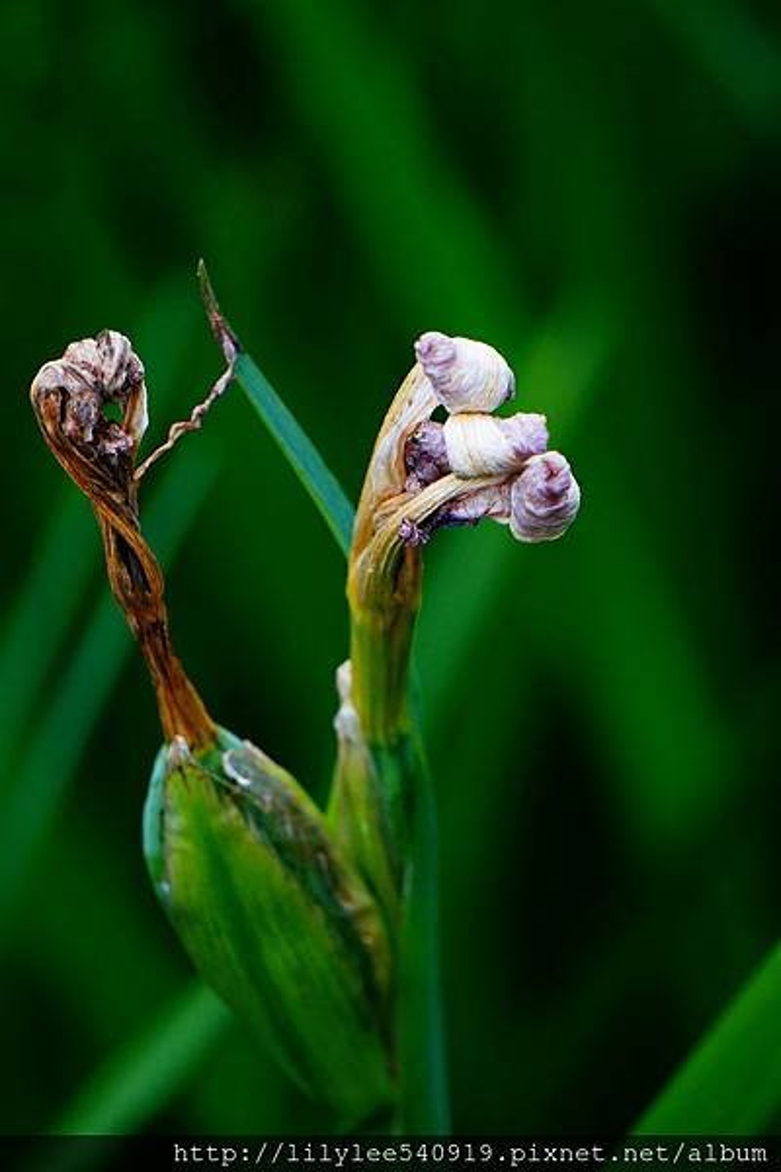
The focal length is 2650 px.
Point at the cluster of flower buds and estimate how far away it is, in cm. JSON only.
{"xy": [483, 450], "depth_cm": 29.0}
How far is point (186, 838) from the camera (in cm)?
31.5
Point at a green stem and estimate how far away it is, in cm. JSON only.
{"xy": [416, 950], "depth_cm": 32.2}
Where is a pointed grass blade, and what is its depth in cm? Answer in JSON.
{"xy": [284, 426], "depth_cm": 29.7}
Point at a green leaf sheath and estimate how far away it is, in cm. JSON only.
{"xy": [274, 919], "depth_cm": 32.0}
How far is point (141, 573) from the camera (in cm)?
30.3
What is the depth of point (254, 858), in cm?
31.5
